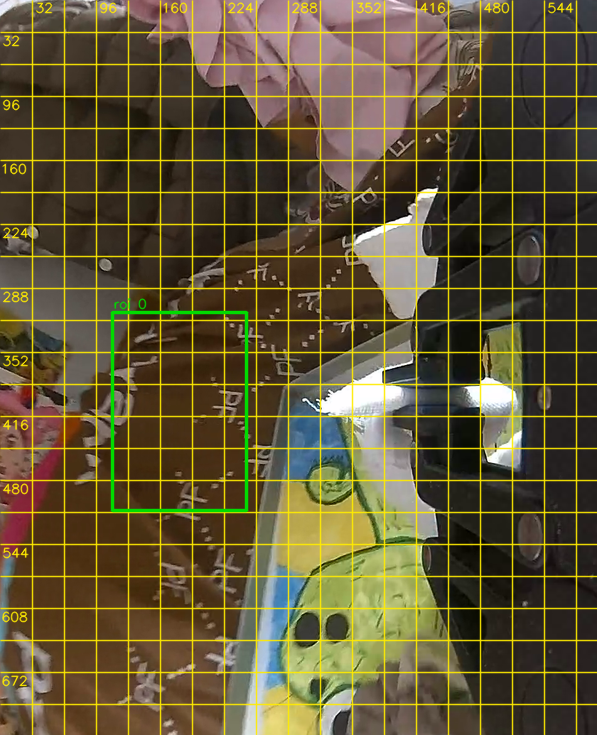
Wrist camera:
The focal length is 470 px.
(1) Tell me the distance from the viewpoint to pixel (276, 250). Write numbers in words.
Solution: fifty-seven centimetres
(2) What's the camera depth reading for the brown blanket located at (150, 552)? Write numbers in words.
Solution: thirty-six centimetres
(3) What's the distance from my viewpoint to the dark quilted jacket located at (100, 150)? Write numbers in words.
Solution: sixty centimetres
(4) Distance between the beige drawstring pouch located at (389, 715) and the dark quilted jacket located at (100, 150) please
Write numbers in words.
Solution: seventy-two centimetres
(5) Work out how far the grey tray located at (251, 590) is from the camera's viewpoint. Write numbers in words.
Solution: thirty centimetres
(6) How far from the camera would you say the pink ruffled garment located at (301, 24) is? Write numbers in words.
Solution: forty centimetres
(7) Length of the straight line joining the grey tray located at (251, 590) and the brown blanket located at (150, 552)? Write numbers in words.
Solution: eleven centimetres
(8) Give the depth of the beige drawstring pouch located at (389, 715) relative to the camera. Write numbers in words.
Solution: fourteen centimetres
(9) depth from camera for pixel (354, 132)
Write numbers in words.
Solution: forty-six centimetres
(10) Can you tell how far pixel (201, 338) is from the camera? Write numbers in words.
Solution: forty-nine centimetres
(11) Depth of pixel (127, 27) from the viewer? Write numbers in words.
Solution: forty-eight centimetres
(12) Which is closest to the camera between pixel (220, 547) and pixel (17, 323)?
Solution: pixel (220, 547)
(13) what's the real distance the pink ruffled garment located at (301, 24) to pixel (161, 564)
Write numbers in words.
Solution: fifty-three centimetres
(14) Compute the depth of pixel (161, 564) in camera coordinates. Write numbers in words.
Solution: thirty-five centimetres
